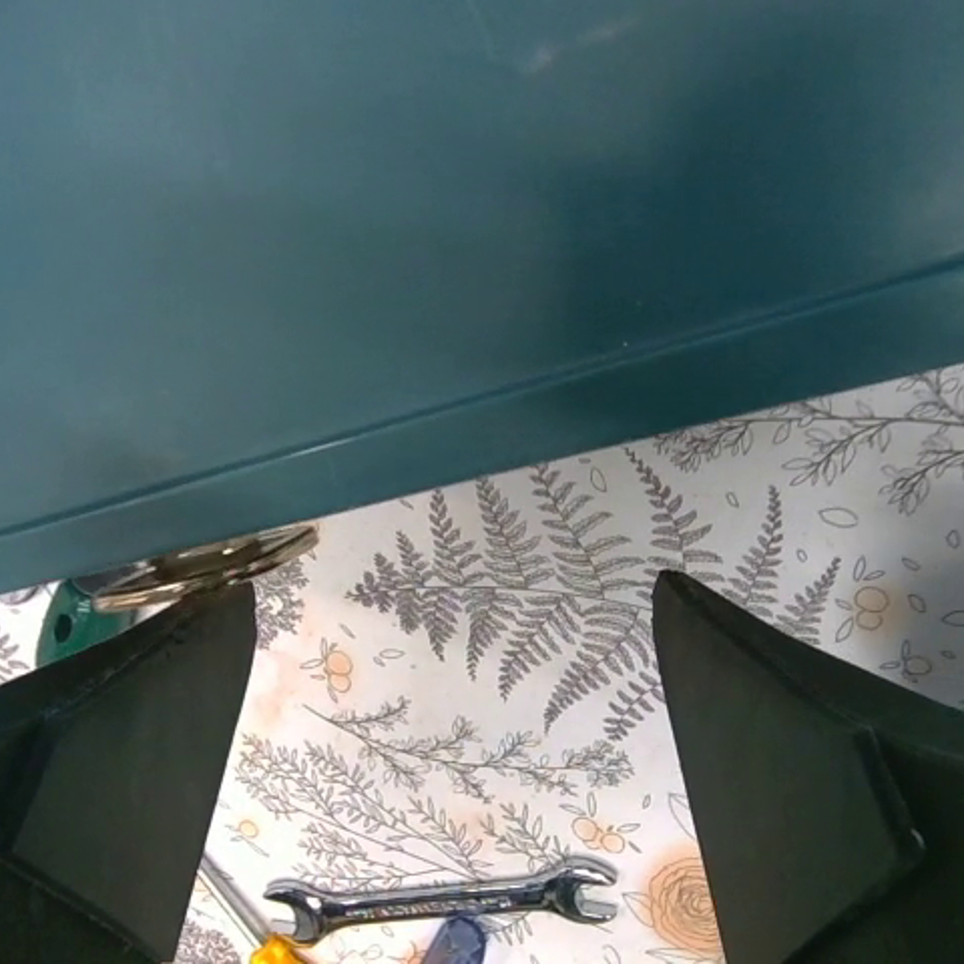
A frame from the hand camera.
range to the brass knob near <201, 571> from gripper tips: 46 millimetres.
